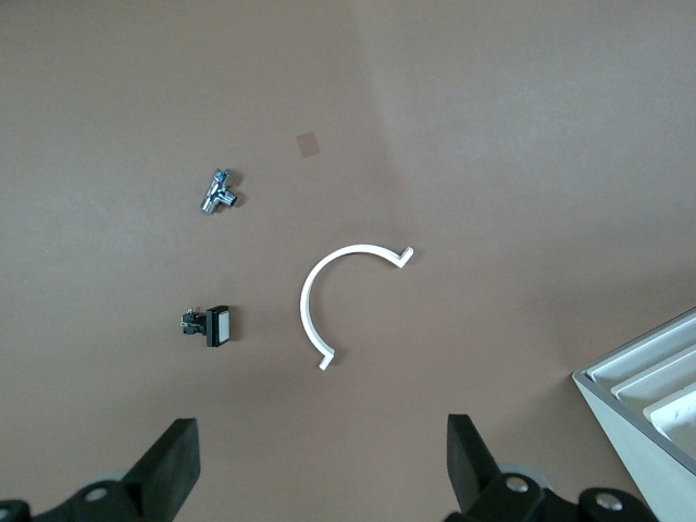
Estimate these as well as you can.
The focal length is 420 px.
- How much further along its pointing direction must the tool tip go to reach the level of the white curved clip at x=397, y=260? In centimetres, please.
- 38.1 cm
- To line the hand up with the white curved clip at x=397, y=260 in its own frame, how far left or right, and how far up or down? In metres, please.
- right: 0.068 m and up: 0.036 m
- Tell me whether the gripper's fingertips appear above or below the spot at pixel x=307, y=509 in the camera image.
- above
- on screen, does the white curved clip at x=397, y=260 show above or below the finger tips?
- above
